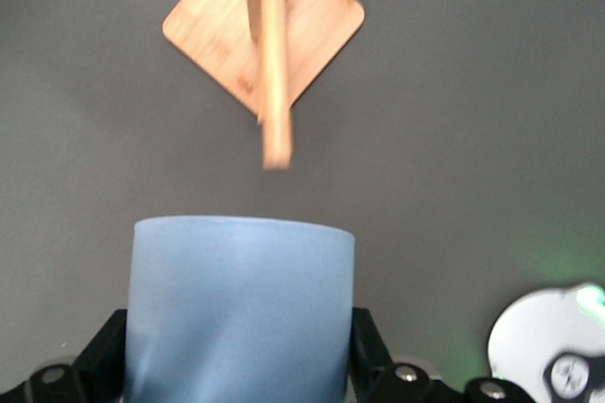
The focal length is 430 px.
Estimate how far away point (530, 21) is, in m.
0.47
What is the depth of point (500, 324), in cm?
52.8
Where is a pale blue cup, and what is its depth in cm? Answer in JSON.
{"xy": [242, 301], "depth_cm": 10.9}
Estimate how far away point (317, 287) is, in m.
0.12
